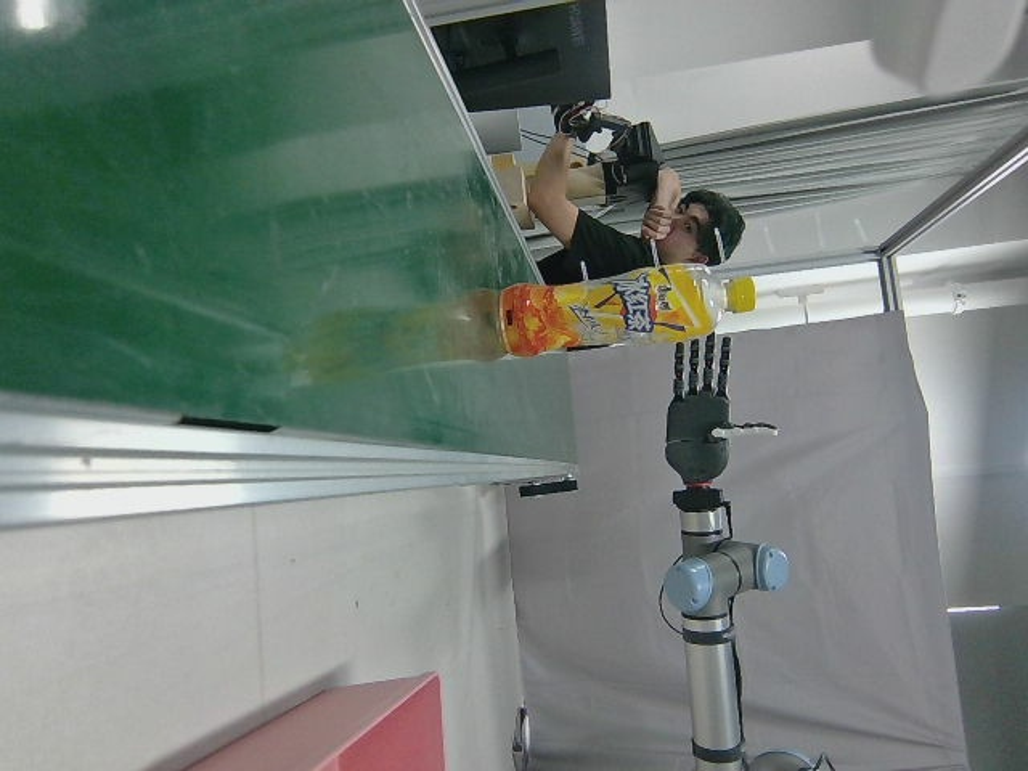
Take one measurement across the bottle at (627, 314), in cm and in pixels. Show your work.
True size ≈ 5.9 cm
Opposite edges: (624, 276), (630, 341)
Size in pixels = √((630 - 624)² + (341 - 276)²) = 65 px
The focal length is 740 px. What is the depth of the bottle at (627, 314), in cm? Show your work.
Distance from the camera = focal length · true size / size in pixels = 740 · 5.9 / 65 = 67.2 cm
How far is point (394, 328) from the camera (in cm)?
33.3
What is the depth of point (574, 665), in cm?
165.9
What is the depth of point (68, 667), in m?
0.38
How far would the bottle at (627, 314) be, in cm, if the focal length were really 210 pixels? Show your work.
Distance from the camera = focal length · true size / size in pixels = 210 · 5.9 / 65 = 19.1 cm
